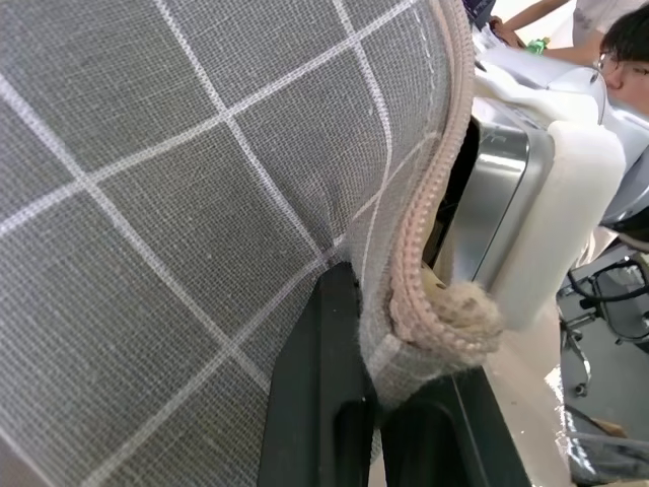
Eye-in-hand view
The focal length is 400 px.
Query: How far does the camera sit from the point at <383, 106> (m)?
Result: Around 0.090 meters.
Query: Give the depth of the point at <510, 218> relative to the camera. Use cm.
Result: Roughly 7.3 centimeters from the viewpoint.
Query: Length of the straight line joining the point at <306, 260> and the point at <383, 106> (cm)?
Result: Around 3.9 centimeters, point to point.
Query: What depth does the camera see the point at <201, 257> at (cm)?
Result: I'd estimate 8.1 centimeters.
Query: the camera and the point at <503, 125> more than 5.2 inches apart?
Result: No.
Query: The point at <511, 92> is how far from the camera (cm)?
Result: The point at <511, 92> sits about 12.3 centimeters away.
